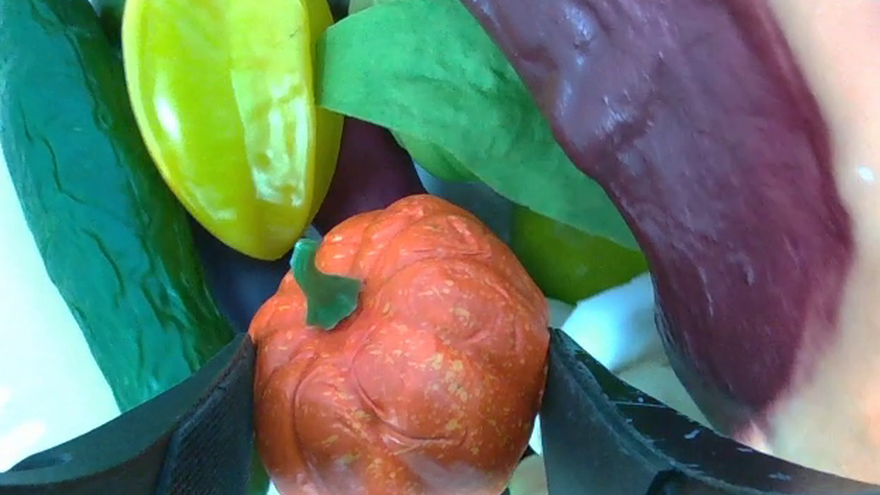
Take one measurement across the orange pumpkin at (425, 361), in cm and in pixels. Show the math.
True span ≈ 6.1 cm
Edges: (256, 371), (546, 355)
Apparent span = √((546 - 256)² + (371 - 355)²) = 290 px
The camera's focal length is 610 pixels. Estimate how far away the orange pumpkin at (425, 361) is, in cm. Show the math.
Depth = focal length × true span / apparent span = 610 × 6.1 / 290 = 12.8 cm
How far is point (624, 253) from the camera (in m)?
0.153
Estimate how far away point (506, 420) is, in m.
0.121
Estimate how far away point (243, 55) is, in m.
0.157
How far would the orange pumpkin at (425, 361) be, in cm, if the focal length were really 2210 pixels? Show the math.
Depth = focal length × true span / apparent span = 2210 × 6.1 / 290 = 46.5 cm
